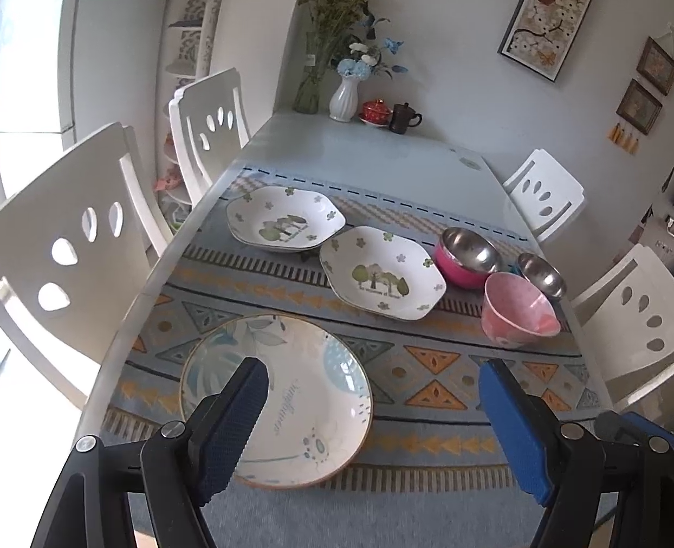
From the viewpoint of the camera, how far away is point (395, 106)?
1052 mm

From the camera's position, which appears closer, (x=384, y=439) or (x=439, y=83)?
(x=384, y=439)

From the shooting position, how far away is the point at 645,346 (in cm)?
54.5

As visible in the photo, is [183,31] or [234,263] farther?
[183,31]

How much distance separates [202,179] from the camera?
0.680m

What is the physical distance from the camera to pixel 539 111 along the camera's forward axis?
101.4 centimetres

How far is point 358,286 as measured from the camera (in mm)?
486

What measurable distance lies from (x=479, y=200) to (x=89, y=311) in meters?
0.913

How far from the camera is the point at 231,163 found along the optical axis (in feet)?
2.251

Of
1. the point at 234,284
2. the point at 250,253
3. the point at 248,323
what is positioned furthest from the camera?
the point at 250,253

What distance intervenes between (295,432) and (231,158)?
0.754m

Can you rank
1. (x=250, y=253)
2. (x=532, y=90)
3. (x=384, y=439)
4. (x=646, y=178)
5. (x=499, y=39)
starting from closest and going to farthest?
1. (x=384, y=439)
2. (x=250, y=253)
3. (x=499, y=39)
4. (x=532, y=90)
5. (x=646, y=178)

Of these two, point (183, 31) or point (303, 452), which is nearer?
point (303, 452)

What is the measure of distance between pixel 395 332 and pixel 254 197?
33.3 cm

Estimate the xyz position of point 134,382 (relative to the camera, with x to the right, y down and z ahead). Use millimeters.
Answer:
(-229, 119, 308)

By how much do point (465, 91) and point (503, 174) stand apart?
0.401 metres

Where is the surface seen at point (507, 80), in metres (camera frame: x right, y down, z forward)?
(0.610, -0.722, 0.959)

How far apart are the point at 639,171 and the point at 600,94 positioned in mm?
507

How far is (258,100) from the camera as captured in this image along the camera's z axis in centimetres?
94.5

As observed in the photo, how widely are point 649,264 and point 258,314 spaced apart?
3.086 ft

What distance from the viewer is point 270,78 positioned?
0.894 meters

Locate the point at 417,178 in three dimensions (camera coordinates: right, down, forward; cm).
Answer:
(21.2, -25.6, 84.0)

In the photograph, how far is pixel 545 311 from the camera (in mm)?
465
